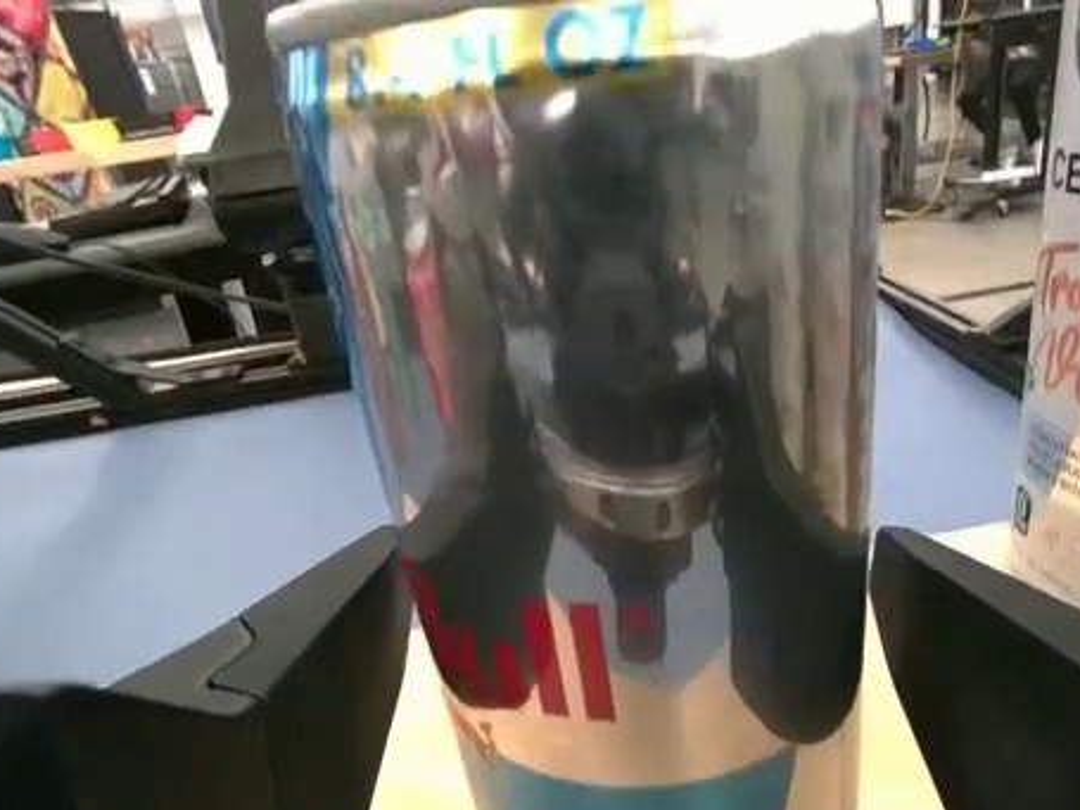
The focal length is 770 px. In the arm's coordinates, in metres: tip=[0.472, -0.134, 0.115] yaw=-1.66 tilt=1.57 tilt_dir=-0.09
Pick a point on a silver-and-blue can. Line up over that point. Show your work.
Silver-and-blue can: at (596, 428)
Spot straight below the gripper: below the picture
Error right in the picture ≈ -0.005 m
Error up in the picture ≈ -0.032 m (measured parallel to the ground, though from here the point appears above the landing spot)
Picture right, in the arm's axes = (cos(yaw), sin(yaw)) = (cos(-1.66), sin(-1.66)) = (-0.089, -0.996)
Picture up, in the arm's axes = (-sin(yaw), cos(yaw)) = (0.996, -0.089)
Move = error right × picture right + error up × picture up = -0.005 × (-0.089, -0.996) + (-0.032) × (0.996, -0.089) = (-0.031, 0.008) m
Goal = tip + move = (0.472, -0.134) + (-0.031, 0.008) = (0.441, -0.126) m
Length of the move = √((-0.031)² + 0.008²) = 0.032 m
Lined up to begin with (within 0.02 m)? 0.032 ≥ 0.02, so no
